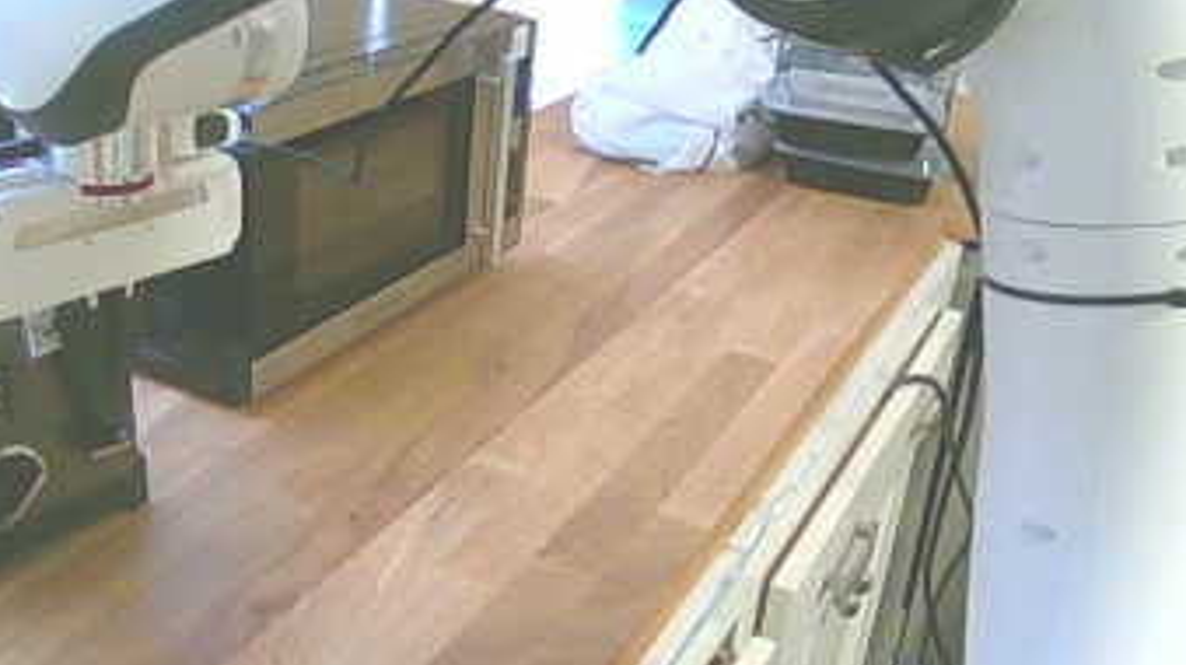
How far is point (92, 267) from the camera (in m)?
0.825
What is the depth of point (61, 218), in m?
0.799
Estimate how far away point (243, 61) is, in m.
0.715
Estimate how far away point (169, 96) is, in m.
0.686
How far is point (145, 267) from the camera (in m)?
0.859
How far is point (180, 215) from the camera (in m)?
0.870
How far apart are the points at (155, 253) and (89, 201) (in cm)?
6.7
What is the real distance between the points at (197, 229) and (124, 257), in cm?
5.7
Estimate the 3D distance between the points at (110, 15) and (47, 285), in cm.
23.6
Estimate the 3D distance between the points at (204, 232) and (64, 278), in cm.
10.5
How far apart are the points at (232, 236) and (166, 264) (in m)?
0.054
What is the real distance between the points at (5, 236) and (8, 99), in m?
0.139
